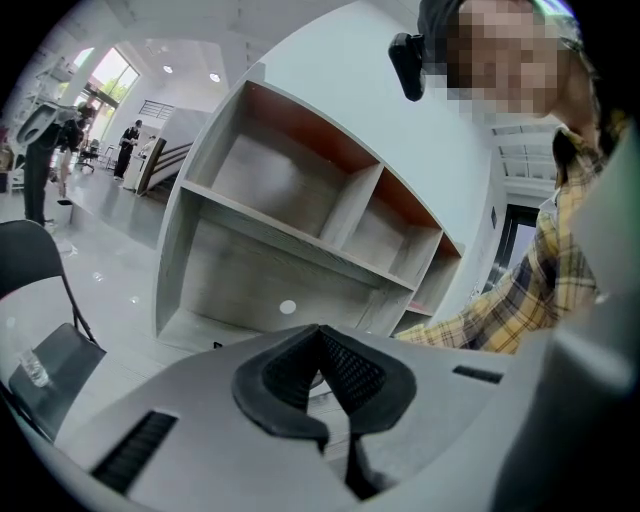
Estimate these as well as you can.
Prompt: Tell me the distance between the camera and the surface at (335,128). [cm] Reply in plain English.
Response: The surface at (335,128) sits 23.0 cm from the camera.

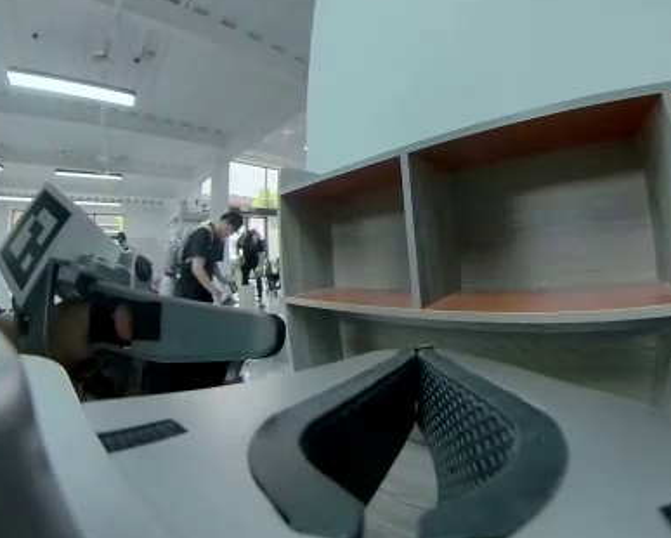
Prompt: Tell me the distance between the camera and the surface at (248,131). [cm] Reply in plain English.
Response: The surface at (248,131) sits 316.2 cm from the camera.

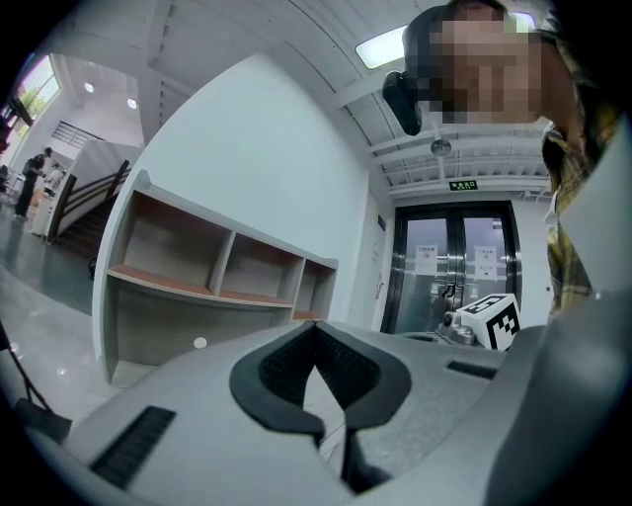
Prompt: Tell me the distance between the camera and the surface at (232,231). [cm] Reply in plain English.
Response: The surface at (232,231) sits 41.6 cm from the camera.

